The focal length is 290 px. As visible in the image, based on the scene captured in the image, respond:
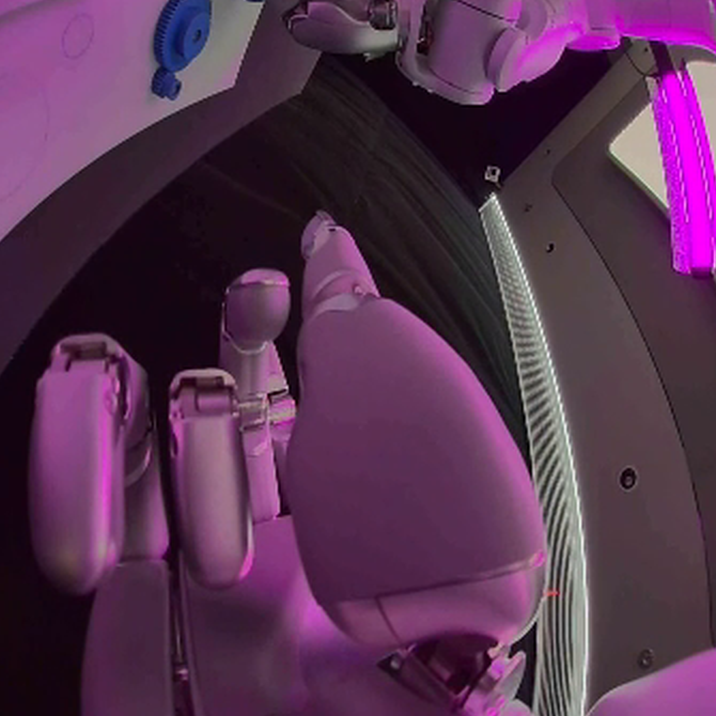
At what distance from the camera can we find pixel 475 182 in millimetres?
2581

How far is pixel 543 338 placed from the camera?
1503 millimetres

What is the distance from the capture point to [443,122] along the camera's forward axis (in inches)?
91.06

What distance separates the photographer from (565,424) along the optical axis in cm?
120.0

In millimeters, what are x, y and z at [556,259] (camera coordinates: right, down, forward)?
(1332, -501, 1636)

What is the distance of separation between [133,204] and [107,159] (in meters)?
0.087

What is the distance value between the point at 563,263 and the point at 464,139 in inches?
57.25

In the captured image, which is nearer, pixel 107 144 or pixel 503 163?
pixel 107 144

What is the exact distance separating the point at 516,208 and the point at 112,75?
2770 mm

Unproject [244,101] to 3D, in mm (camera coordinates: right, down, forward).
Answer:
(-175, -333, 368)

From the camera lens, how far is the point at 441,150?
8.052 ft

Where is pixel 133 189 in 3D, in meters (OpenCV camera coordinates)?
(-0.236, -0.145, 0.226)

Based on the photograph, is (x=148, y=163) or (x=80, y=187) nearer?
(x=80, y=187)

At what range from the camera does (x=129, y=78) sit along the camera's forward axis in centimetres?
12.7

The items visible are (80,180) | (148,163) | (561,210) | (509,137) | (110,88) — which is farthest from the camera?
(509,137)

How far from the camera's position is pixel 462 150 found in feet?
7.968

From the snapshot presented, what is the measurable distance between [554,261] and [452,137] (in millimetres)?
1432

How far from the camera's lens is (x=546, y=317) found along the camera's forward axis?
1.550m

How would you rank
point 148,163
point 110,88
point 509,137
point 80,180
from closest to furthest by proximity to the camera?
point 110,88 < point 80,180 < point 148,163 < point 509,137

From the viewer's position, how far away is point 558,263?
1609mm

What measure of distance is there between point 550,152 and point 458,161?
895 mm

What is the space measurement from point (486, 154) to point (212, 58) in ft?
9.678

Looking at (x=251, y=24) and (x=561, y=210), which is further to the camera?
(x=561, y=210)
